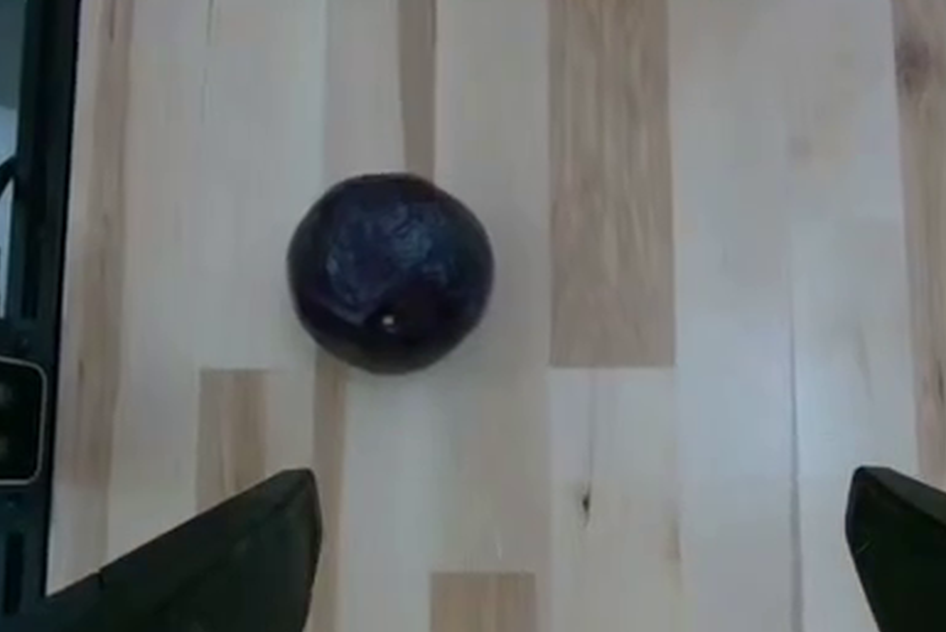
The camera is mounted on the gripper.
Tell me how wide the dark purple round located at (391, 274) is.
6.5 centimeters, roughly.
